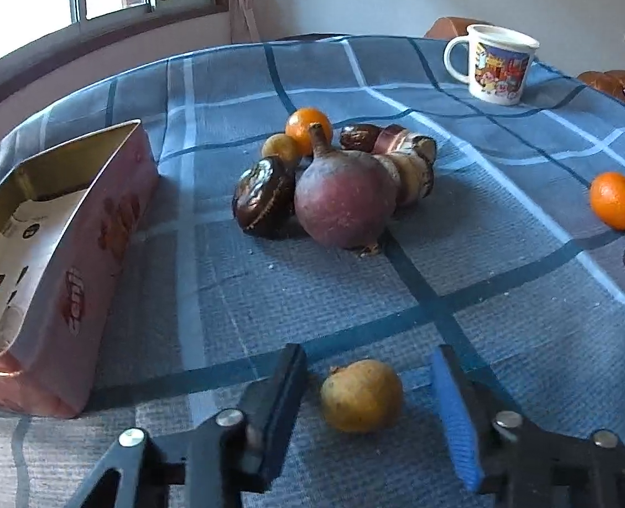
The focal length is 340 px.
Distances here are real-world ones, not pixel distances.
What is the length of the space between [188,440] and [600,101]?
0.519 m

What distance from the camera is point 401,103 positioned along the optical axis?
0.334 meters

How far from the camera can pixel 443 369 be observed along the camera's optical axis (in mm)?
96

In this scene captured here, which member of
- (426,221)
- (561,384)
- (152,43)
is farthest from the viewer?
(152,43)

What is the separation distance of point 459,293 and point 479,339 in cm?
2.6

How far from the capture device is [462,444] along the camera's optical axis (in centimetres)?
6.7

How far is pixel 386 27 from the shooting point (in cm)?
203.3

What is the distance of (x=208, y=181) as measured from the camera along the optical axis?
0.230 m

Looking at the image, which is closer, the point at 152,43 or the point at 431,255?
the point at 431,255

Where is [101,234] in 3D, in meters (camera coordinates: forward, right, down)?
(0.155, -0.113, -0.011)

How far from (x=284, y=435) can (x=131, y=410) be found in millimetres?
75

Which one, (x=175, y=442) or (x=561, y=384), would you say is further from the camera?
(x=561, y=384)

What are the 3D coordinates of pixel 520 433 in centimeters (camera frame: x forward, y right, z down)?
(5.9, 4.6, 4.2)

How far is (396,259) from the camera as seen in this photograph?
0.166 metres

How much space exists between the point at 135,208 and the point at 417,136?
186 mm

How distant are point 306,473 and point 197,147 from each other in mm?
260

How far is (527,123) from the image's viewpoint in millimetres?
317

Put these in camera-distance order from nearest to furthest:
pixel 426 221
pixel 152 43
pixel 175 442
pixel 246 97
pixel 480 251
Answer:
pixel 175 442 < pixel 480 251 < pixel 426 221 < pixel 246 97 < pixel 152 43

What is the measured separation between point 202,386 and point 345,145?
0.184 meters

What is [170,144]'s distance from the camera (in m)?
0.290

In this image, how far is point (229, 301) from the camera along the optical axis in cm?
15.1

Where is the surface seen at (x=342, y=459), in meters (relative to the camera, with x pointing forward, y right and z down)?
(0.097, 0.008, 0.067)

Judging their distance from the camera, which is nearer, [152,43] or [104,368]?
[104,368]
